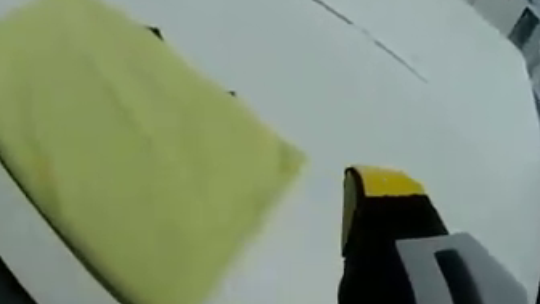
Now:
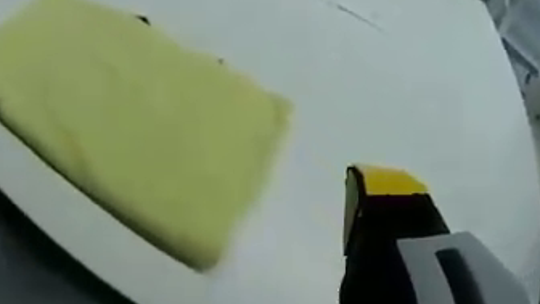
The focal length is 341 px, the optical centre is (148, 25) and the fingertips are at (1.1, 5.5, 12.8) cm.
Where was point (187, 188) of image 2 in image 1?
[162, 238]
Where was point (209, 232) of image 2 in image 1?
[176, 291]
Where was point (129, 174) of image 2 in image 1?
[100, 212]
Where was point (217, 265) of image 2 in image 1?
out of view
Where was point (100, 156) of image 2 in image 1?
[71, 185]
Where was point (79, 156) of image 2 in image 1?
[49, 181]
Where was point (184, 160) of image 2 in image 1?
[165, 204]
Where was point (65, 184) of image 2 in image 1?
[31, 209]
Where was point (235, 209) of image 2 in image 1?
[211, 268]
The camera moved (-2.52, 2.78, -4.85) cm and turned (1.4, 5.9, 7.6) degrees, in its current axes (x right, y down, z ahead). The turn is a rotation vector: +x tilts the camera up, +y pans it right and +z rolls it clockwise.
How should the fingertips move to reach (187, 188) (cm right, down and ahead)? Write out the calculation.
In image 1: (162, 238)
Lens distortion: too large to triangulate
Estimated depth: about 27.2 cm
Right of the camera: about 3.4 cm
Down from the camera: about 14.3 cm
Offset = (right, down, depth) - fingertips = (3.4, 14.3, 27.2) - (1.1, 5.5, 12.8) = (2.3, 8.8, 14.4) cm
Between the fingers? no
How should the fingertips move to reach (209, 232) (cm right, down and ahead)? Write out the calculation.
In image 1: (176, 291)
Lens distortion: too large to triangulate
Estimated depth: about 24.0 cm
Right of the camera: about 5.0 cm
Down from the camera: about 17.0 cm
Offset = (right, down, depth) - fingertips = (5.0, 17.0, 24.0) - (1.1, 5.5, 12.8) = (3.9, 11.5, 11.2) cm
Between the fingers? no
